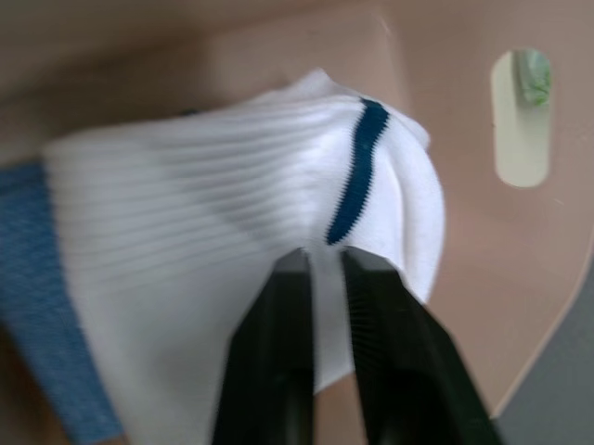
Measured in 3D, the distance from the light blue sock @ (47, 305) to the white sock @ (205, 213) is 42 mm.
The straight-line distance between the spot at (361, 184) and the spot at (375, 274) is 36 mm.
The z-distance from the camera to the light blue sock @ (47, 305) is 84 mm.
From the lens, the white sock @ (205, 213) is about 89 mm away.
The camera sees the spot at (239, 340) at a depth of 68 mm.
Of the pair the spot at (303, 47) and the spot at (375, 274), the one farther out is the spot at (303, 47).
The camera's distance to the spot at (436, 232) comes out to 131 mm.
Comparing the spot at (361, 184) with the spot at (251, 52), the object at greater depth is the spot at (251, 52).
